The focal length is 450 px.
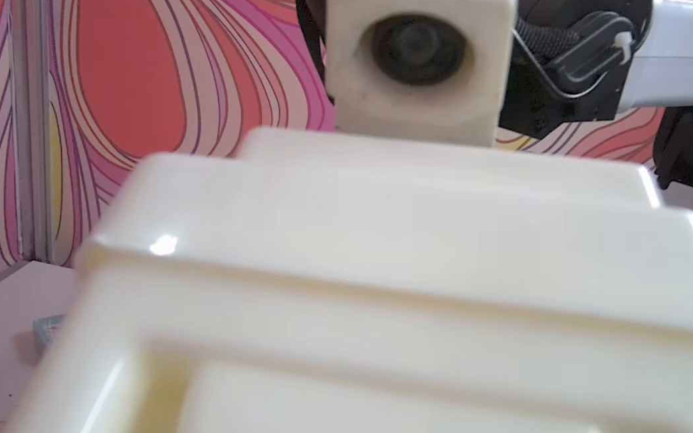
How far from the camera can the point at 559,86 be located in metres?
0.226

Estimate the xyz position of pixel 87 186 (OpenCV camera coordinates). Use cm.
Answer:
(-42.0, -4.4, 71.0)

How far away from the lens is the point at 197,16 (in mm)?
643

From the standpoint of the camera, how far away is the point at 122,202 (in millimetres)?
61

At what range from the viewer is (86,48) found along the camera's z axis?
0.653 meters

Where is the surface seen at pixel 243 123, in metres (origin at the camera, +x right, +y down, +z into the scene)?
(-0.157, -0.129, 0.683)

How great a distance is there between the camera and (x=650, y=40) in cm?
27.1

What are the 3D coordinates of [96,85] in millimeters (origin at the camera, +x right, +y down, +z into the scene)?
(-372, -180, 667)

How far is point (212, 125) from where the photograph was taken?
684 mm

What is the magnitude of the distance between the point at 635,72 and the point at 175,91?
587 mm

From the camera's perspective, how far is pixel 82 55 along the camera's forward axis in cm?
65.5

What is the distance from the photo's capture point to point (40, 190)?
26.88 inches

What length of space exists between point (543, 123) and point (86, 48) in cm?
65.9

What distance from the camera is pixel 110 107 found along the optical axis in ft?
2.217

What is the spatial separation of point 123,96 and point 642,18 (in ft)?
2.124
